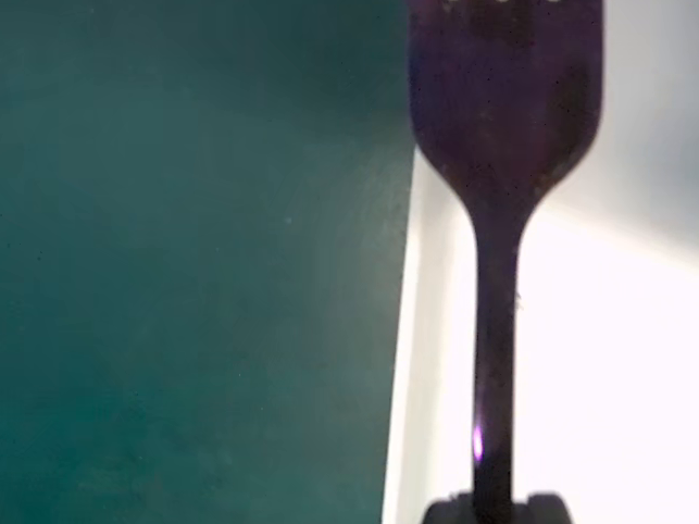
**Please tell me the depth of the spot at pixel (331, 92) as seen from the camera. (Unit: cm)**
15.4 centimeters

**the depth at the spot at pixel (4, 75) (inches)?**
7.6 inches

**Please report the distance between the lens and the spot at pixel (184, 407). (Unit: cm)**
20.2 centimeters

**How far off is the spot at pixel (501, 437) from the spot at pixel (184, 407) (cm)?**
13.1 centimeters

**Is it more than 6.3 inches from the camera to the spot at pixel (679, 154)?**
no

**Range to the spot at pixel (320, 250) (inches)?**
6.6 inches

